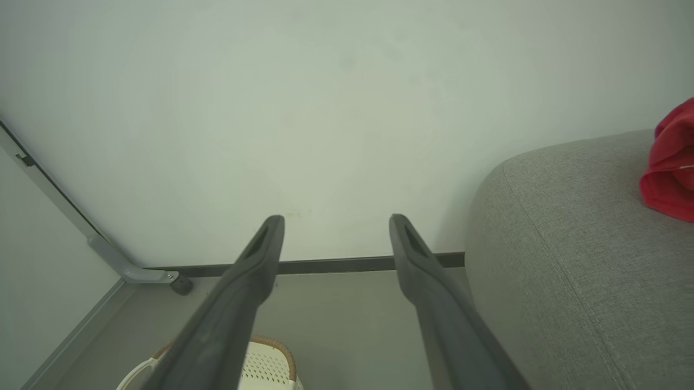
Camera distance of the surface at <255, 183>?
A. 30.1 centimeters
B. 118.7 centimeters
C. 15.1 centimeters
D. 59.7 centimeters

D

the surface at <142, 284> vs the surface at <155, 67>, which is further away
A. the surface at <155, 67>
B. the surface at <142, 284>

B

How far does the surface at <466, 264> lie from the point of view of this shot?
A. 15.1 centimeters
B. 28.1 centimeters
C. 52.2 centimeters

C

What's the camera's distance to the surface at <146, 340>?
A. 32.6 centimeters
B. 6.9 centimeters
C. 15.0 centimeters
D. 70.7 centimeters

D

